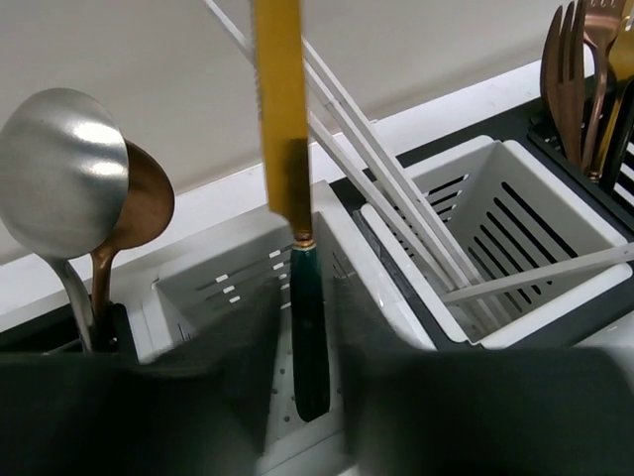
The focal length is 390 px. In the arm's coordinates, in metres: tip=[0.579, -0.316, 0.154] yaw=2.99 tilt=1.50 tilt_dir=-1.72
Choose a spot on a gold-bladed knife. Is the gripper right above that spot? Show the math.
Gold-bladed knife: pixel (282, 119)
Going straight down, the gripper lands at: (304, 285)
Offset right in the picture ≈ -0.002 m
Offset up in the picture ≈ 0.029 m
Picture right, in the arm's axes = (cos(yaw), sin(yaw)) = (cos(2.99), sin(2.99)) = (-0.989, 0.151)
Picture up, in the arm's axes = (-sin(yaw), cos(yaw)) = (-0.151, -0.989)
Move = offset right × picture right + offset up × picture up = -0.002 × (-0.989, 0.151) + 0.029 × (-0.151, -0.989) = (-0.002, -0.029) m
New position = tip + move = (0.579, -0.316) + (-0.002, -0.029) = (0.577, -0.345) m
Distance to move = √((-0.002)² + (-0.029)²) = 0.029 m
Lined up (within 0.02 m)? 0.029 ≥ 0.02, so no
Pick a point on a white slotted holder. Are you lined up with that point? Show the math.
White slotted holder: pixel (203, 287)
Going straight down, the gripper lands at: (304, 285)
Offset right in the picture ≈ -0.045 m
Offset up in the picture ≈ 0.010 m
Picture right, in the arm's axes = (cos(yaw), sin(yaw)) = (cos(2.99), sin(2.99)) = (-0.989, 0.151)
Picture up, in the arm's axes = (-sin(yaw), cos(yaw)) = (-0.151, -0.989)
Move = offset right × picture right + offset up × picture up = -0.045 × (-0.989, 0.151) + 0.010 × (-0.151, -0.989) = (0.043, -0.017) m
New position = tip + move = (0.579, -0.316) + (0.043, -0.017) = (0.622, -0.333) m
Distance to move = √(0.043² + (-0.017)²) = 0.046 m
Lined up (within 0.02 m)? 0.046 ≥ 0.02, so no
